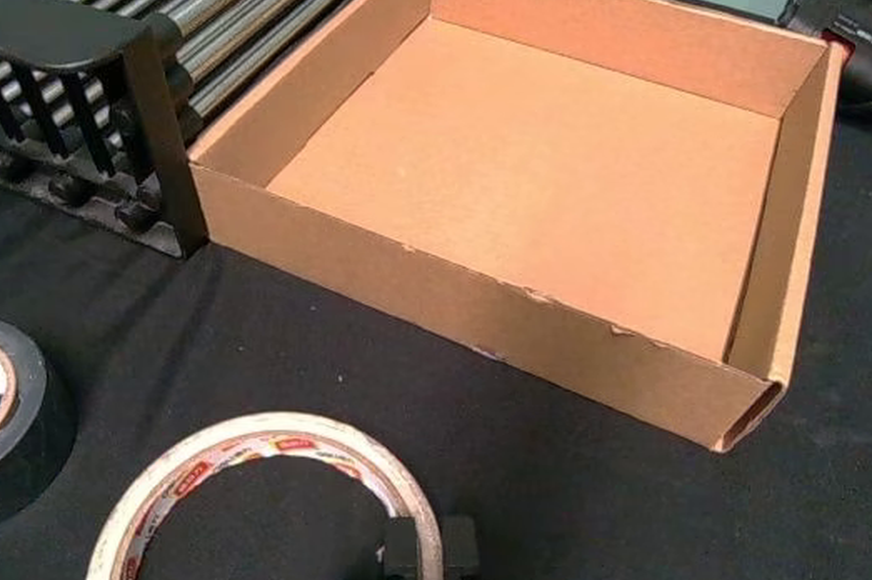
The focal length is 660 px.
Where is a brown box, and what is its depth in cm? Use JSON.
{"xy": [559, 170], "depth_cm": 28.3}
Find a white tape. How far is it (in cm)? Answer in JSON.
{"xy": [232, 442], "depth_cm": 19.4}
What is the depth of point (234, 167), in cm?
24.5
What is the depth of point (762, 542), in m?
0.19
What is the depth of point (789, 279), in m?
0.20
